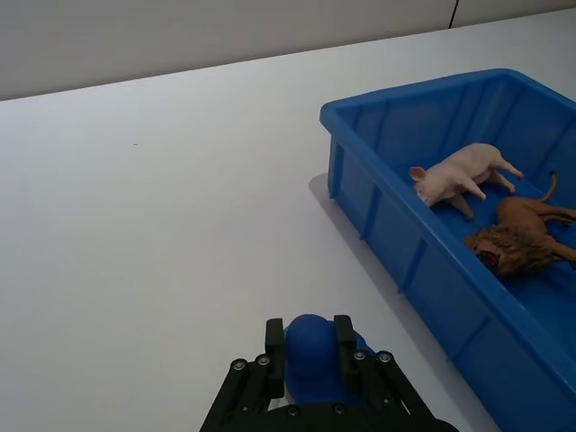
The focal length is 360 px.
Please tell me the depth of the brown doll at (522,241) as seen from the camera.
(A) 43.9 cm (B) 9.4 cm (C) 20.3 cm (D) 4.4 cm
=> (C)
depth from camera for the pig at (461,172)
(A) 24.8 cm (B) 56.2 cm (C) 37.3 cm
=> (A)
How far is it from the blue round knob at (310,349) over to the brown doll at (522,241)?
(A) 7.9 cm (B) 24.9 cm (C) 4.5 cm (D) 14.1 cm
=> (D)
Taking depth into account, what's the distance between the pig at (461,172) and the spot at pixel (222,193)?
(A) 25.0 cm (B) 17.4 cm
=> (B)
